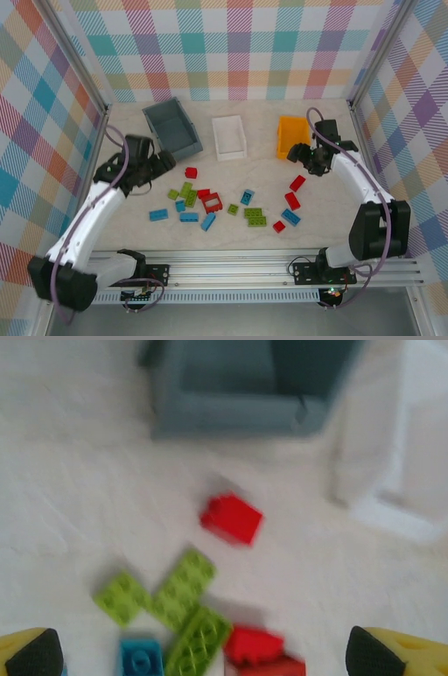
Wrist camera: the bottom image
How much approach distance remains between the fingertips and the small red brick at (231, 518) (inches)? Round it. -> Around 7 inches.
Measure the gap from the fingertips to the square light blue brick at (139, 663). (in inches) Round it. -> Around 7 inches.
Exercise: find the lateral displacement from the fingertips to the small red brick at (231, 518). (in inches) Round it. -> Right: 1 inch.
